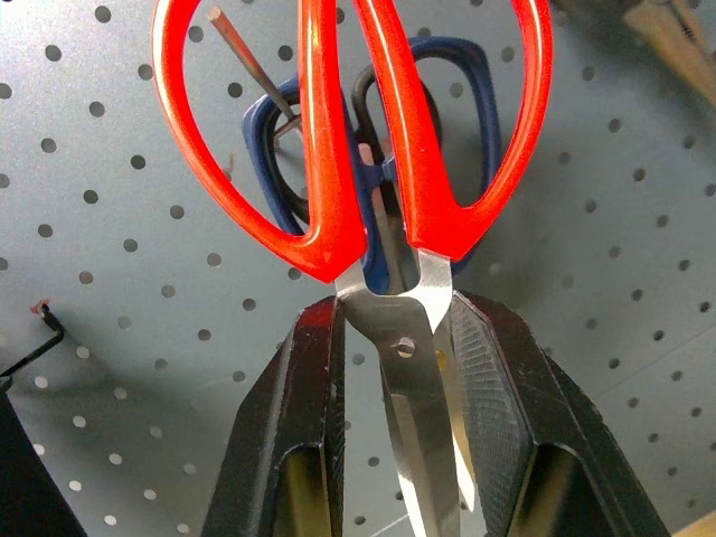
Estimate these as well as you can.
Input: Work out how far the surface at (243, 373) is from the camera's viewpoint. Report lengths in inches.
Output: 8.4
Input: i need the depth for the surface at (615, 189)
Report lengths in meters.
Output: 0.203
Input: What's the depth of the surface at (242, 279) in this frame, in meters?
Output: 0.202
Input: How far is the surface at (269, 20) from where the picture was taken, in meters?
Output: 0.179
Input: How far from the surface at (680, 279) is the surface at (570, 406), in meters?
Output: 0.198
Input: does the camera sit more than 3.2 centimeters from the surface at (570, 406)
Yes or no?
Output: Yes.
